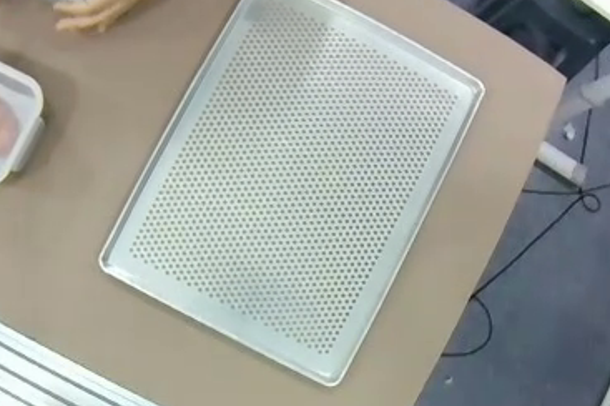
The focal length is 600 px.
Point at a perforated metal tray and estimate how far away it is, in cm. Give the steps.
Position in the image: (273, 215)
Edge pixels: (176, 113), (413, 237)
Size in pixels = √((413 - 176)² + (237 - 113)²) = 267 px
Real size ≈ 30.9 cm
Depth = focal length · real size / size in pixels = 600 · 30.9 / 267 = 69.4 cm
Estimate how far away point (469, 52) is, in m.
0.679
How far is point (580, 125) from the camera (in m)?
1.580
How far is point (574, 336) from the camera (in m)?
1.612
